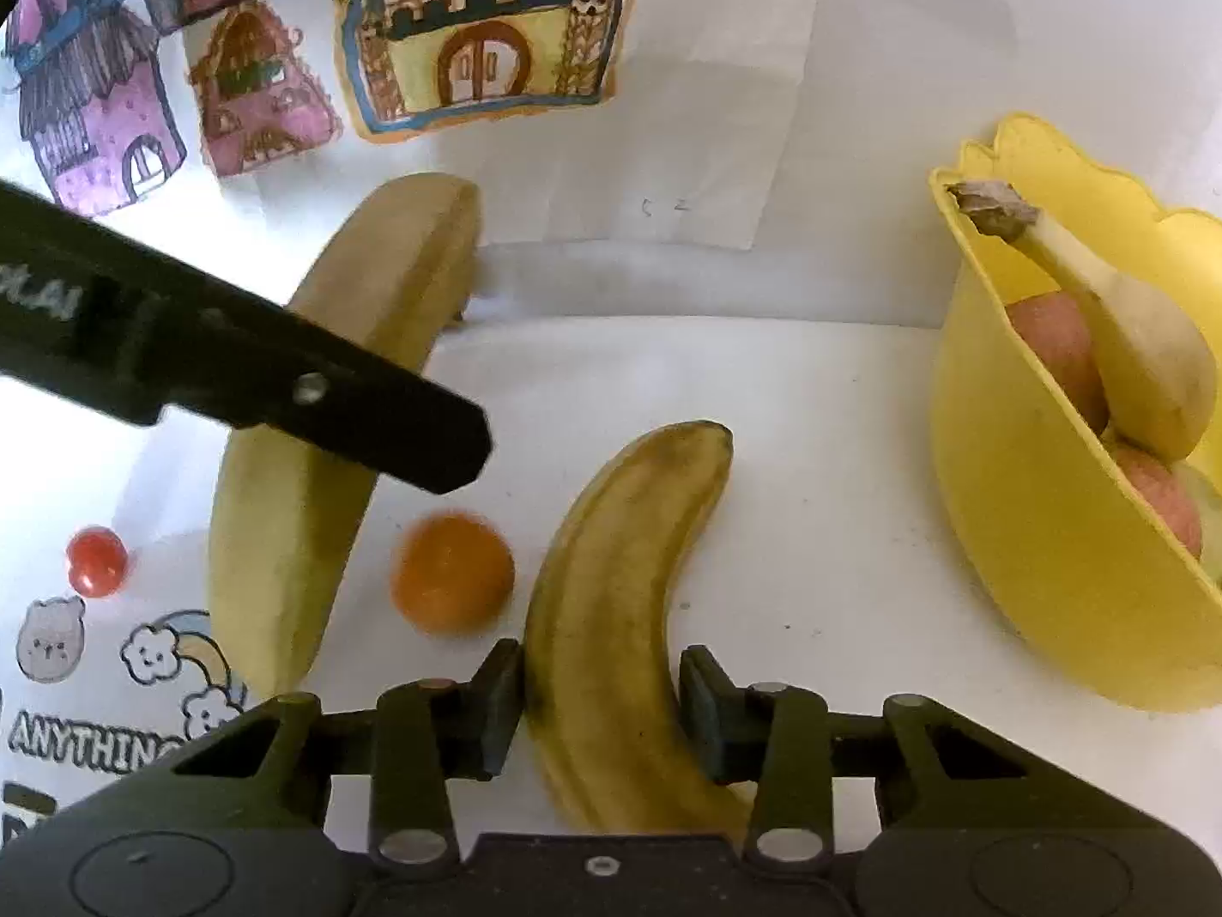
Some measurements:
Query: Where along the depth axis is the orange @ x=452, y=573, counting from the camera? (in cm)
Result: 16
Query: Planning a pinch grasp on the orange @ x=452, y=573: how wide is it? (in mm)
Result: 33
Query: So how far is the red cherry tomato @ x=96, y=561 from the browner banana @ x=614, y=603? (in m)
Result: 0.17
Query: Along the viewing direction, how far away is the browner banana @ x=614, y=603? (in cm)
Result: 13
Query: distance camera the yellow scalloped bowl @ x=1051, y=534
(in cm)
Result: 12
